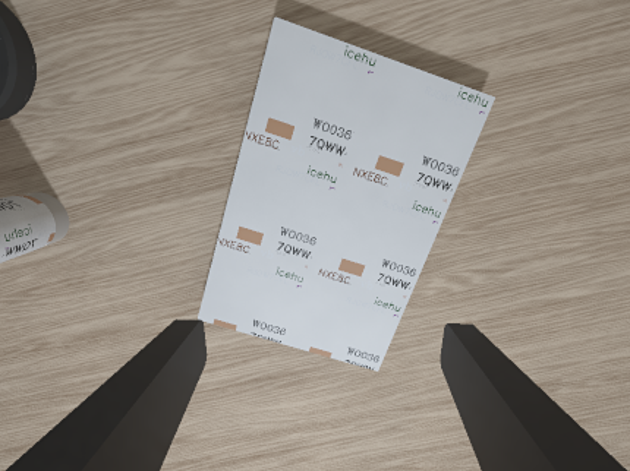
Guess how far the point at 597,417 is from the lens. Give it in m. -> 0.325 m from the camera.
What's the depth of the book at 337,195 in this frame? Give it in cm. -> That's 25.3 cm.
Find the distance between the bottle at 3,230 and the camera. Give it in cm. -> Somewhere near 23.6 cm.
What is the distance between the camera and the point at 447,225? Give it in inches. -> The camera is 11.1 in from the point at 447,225.
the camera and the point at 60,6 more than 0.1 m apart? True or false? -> True
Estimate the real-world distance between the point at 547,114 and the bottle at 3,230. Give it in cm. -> It's about 38.4 cm.
